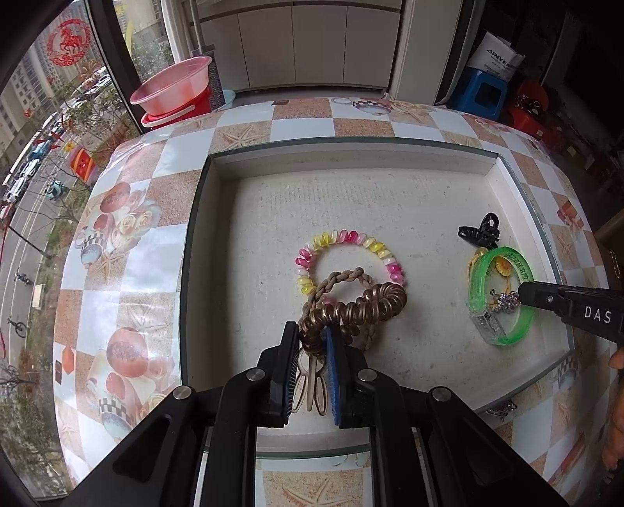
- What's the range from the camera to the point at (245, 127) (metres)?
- About 0.225m.
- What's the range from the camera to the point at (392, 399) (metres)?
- About 0.064m.
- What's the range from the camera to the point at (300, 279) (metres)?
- About 0.156m.
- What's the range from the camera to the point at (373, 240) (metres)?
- About 0.164m.
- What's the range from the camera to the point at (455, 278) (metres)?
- About 0.160m.
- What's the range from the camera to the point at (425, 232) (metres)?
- About 0.176m.
